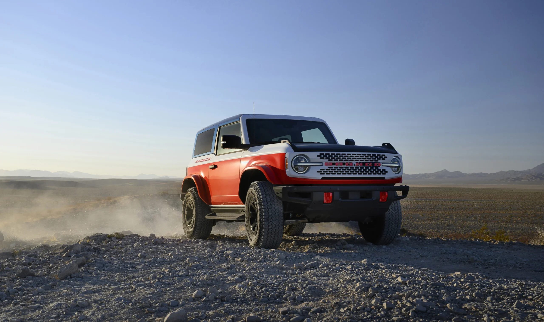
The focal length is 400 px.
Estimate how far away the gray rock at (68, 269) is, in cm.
511.7
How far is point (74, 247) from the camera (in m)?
6.734
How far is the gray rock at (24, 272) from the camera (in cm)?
510.9
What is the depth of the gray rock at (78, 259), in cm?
567.6
